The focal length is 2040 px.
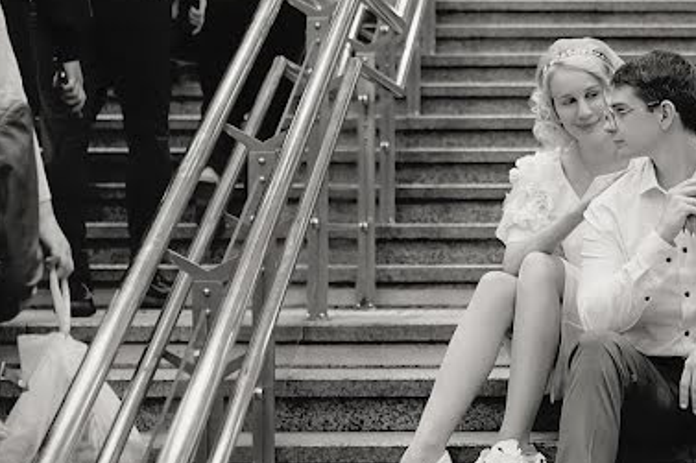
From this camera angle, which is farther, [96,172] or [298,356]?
[96,172]

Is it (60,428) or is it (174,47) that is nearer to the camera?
(60,428)

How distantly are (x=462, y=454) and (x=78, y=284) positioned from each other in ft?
4.37

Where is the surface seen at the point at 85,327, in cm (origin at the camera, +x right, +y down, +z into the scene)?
(-72, 27, 564)

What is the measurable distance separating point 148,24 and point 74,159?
501 millimetres

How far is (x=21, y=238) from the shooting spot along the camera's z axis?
11.0 ft

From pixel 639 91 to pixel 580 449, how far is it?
88cm

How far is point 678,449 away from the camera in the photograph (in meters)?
4.79

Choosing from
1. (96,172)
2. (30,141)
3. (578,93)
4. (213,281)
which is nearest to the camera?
(30,141)

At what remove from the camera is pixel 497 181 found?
22.6 feet

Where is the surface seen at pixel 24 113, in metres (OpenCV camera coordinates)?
(-0.54, -0.20, 3.38)

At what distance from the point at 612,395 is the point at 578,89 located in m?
0.99

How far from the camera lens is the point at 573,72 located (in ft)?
17.0

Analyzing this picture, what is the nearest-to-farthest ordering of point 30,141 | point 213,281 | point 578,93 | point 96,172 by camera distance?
1. point 30,141
2. point 213,281
3. point 578,93
4. point 96,172

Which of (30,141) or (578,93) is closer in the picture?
(30,141)

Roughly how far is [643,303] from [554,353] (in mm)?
293

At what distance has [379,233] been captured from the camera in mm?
6488

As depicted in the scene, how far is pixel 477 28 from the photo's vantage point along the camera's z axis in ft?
26.9

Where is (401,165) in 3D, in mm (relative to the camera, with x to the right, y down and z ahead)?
(185, -230, 7050)

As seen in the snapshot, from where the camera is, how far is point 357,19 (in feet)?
18.9

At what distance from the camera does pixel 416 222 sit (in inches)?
265

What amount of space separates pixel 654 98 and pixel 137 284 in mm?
1486

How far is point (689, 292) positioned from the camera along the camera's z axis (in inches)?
187
